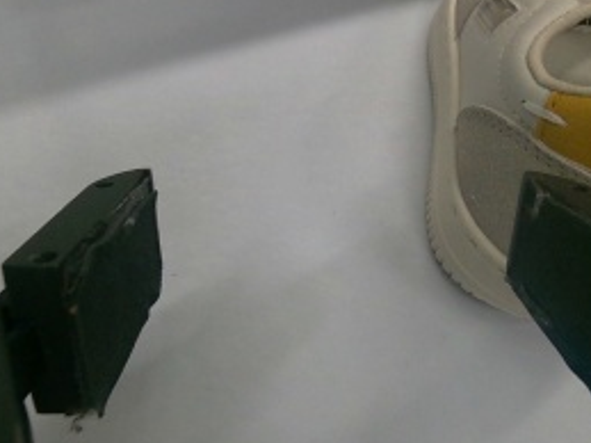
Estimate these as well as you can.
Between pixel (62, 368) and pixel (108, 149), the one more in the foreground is pixel (62, 368).
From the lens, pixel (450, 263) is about 5.6 in away.
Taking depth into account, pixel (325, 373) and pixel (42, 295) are 3.1 in apart.
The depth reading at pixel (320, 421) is 4.8 in.
